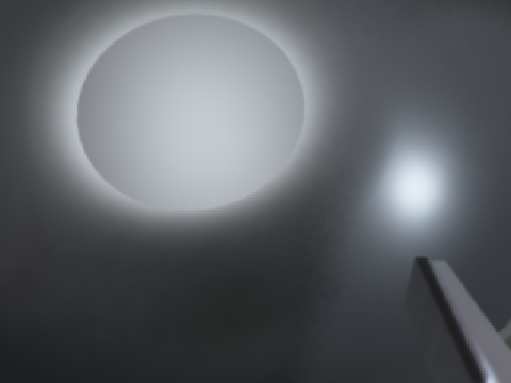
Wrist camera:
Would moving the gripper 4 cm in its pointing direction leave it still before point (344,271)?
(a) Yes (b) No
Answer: a
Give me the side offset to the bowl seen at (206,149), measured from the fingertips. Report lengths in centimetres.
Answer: Right by 1.1 cm.
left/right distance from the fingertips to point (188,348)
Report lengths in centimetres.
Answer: Right by 0.7 cm.
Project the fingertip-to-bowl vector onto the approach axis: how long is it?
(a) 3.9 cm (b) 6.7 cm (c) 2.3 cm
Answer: b
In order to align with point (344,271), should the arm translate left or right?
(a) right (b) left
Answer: a
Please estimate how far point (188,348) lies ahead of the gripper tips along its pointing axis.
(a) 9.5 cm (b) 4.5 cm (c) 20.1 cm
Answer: b
